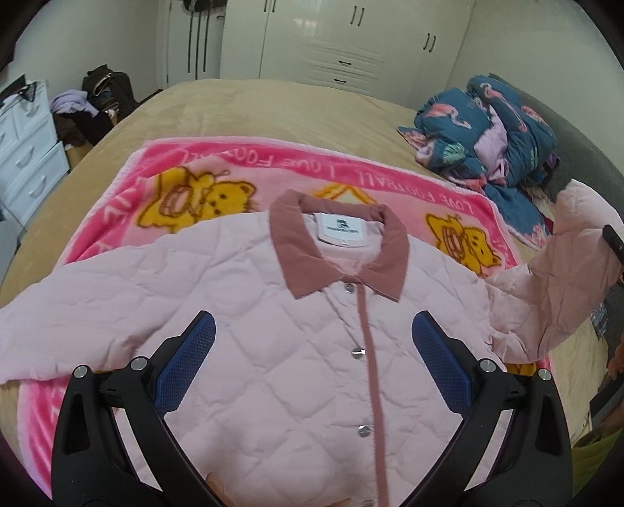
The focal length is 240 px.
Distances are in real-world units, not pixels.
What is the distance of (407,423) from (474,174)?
2.610 ft

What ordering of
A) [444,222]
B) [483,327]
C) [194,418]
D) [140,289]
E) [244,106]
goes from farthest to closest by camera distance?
1. [244,106]
2. [444,222]
3. [483,327]
4. [140,289]
5. [194,418]

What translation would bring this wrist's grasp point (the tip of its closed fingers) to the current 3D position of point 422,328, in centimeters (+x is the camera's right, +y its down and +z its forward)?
(5.2, 0.3, -3.2)

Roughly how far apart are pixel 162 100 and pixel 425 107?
4.623ft

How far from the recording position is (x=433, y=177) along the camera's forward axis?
0.693 meters

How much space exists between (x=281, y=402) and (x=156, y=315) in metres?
0.175

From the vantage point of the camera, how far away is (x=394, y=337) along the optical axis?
29.7 centimetres

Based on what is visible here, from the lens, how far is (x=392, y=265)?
1.193ft

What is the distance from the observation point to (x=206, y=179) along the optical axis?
447 mm

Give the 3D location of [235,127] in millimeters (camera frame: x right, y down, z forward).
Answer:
(-241, -384, 667)

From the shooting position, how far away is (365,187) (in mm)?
539

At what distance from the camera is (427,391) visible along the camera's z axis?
9.68 inches

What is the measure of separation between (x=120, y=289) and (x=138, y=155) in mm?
410

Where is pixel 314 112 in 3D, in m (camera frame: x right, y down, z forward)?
(0.013, -0.563, 0.883)

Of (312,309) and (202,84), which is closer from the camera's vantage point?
(312,309)

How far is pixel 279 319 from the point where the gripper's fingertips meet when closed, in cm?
16.8

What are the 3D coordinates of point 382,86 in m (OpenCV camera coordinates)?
(0.744, -1.705, 2.036)

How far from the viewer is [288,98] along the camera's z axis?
3.165 feet

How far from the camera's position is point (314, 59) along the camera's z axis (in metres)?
1.789

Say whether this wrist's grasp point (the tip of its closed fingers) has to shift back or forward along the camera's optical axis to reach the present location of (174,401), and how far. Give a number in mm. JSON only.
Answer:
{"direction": "back", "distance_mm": 67}

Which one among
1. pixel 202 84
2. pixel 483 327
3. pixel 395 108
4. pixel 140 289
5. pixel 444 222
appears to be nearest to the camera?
pixel 140 289

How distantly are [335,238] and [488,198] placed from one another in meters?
0.679

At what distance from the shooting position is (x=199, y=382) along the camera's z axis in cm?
21.0

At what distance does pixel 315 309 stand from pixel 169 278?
197mm

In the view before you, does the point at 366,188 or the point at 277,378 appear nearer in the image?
the point at 277,378

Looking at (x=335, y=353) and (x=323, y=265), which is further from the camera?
(x=323, y=265)

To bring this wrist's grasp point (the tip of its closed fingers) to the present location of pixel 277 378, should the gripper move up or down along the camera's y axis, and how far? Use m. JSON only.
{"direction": "down", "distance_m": 0.110}
